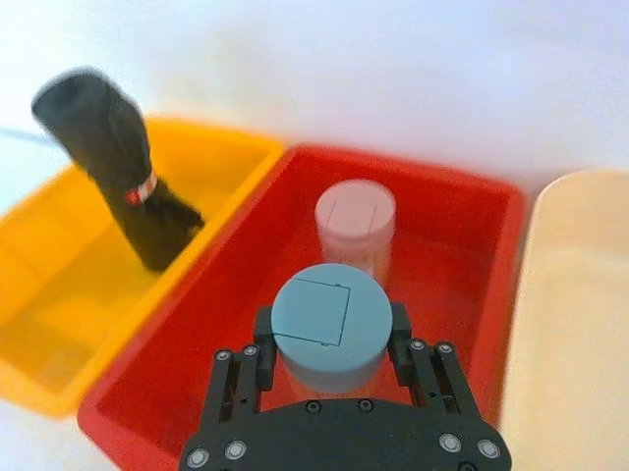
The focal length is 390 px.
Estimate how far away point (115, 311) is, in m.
0.313
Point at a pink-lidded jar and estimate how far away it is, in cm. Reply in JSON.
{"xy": [356, 221], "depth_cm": 23.6}
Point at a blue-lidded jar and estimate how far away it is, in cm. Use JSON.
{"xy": [324, 314], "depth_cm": 14.1}
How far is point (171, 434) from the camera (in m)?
0.235
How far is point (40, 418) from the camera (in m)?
0.260
